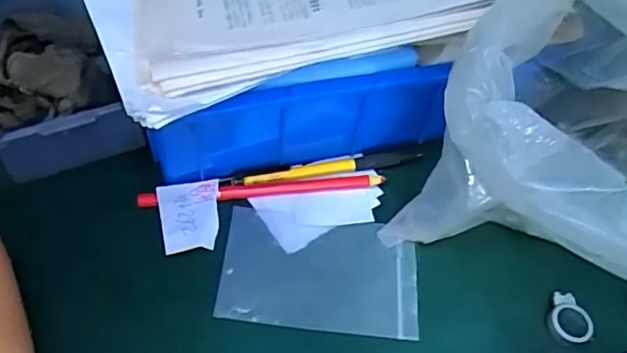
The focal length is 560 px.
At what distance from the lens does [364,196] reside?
40.0 centimetres

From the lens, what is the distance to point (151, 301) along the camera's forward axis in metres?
0.34

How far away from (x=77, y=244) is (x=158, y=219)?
2.00 inches

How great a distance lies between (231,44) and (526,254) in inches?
9.29

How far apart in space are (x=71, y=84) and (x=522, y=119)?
0.28 m

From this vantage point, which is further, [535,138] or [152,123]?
[152,123]

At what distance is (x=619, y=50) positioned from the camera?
30.1 centimetres

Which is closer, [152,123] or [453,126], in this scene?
[453,126]

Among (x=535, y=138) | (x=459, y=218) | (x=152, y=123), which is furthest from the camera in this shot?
(x=459, y=218)

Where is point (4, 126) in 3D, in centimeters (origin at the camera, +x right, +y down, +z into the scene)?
(-19.0, -3.1, 35.1)

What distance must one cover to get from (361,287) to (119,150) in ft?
0.63

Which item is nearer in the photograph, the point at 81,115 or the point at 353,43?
the point at 353,43

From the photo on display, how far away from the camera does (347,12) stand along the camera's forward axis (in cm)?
33.6

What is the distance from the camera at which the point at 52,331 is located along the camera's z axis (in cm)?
32.2

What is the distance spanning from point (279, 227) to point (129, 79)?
0.13 meters

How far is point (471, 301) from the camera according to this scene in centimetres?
35.8

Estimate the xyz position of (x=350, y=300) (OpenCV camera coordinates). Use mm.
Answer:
(23, 77, 354)

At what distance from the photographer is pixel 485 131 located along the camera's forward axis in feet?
0.82

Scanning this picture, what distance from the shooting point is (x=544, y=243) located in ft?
1.25

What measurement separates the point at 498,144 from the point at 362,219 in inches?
6.07

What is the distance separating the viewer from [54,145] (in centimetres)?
37.0

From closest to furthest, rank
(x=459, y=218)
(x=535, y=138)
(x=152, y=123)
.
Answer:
(x=535, y=138), (x=152, y=123), (x=459, y=218)

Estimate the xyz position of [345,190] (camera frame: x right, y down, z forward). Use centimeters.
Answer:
(2.3, 1.0, 40.4)
